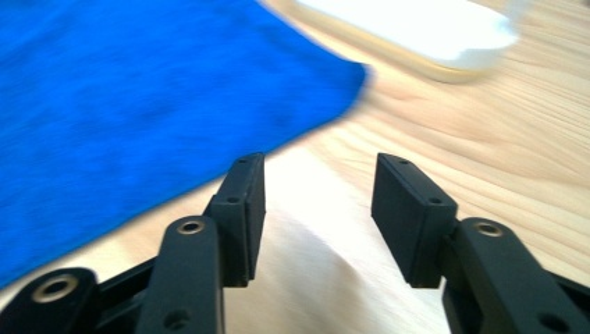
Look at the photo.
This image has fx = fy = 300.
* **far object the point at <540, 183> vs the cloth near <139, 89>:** the cloth near <139, 89>
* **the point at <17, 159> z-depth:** 155 millimetres
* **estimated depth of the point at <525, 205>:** 144 millimetres
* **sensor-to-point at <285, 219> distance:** 138 millimetres
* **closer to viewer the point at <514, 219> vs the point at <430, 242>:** the point at <430, 242>
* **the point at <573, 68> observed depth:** 214 millimetres
